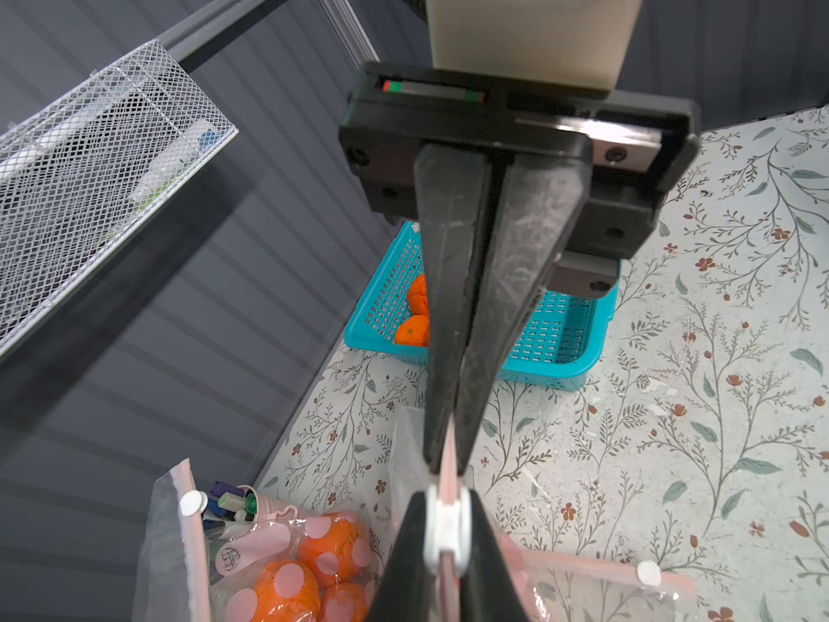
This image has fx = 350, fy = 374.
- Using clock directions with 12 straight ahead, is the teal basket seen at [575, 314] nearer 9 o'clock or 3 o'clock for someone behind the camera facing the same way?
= 3 o'clock
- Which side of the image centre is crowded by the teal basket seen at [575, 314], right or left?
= right
